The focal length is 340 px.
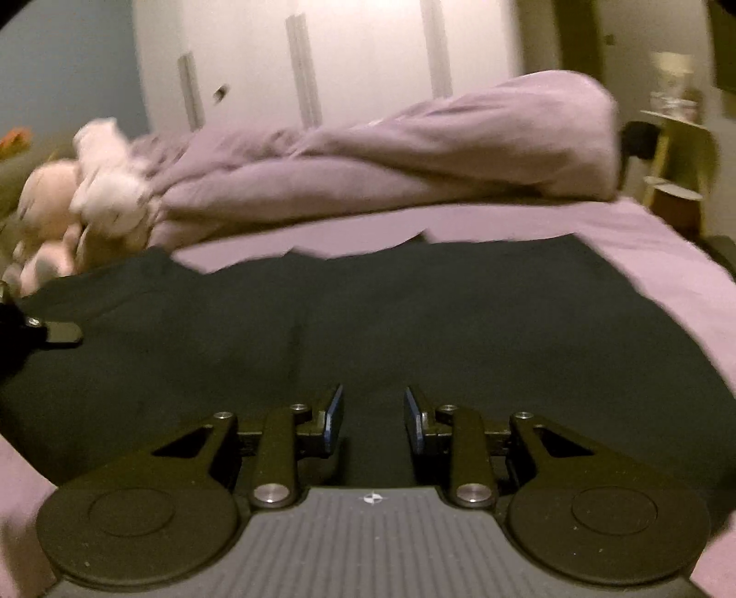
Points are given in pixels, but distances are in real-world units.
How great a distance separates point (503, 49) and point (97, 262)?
213.3 centimetres

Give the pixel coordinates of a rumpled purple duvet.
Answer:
[391, 170]

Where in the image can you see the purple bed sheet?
(667, 239)

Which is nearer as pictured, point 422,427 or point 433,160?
point 422,427

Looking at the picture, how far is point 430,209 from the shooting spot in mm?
559

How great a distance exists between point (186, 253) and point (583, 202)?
30.68 inches

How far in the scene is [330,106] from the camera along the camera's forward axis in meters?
1.78

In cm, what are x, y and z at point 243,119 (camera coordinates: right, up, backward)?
(-82.4, 122.1, -184.8)

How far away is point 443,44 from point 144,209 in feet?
5.87

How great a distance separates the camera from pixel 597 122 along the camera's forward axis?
0.45 metres

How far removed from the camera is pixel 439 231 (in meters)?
0.48

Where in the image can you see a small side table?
(676, 152)

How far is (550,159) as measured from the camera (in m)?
0.48

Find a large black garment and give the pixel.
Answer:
(414, 322)

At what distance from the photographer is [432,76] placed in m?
1.60

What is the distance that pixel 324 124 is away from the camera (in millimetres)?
1852

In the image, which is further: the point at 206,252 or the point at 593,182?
the point at 206,252

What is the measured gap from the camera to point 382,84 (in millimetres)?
1673

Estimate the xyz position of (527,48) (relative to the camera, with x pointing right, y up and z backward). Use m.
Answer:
(1.515, 2.546, -2.337)

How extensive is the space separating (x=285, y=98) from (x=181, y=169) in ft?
4.75

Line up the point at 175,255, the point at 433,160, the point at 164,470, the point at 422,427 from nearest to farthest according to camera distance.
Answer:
the point at 164,470 < the point at 422,427 < the point at 433,160 < the point at 175,255
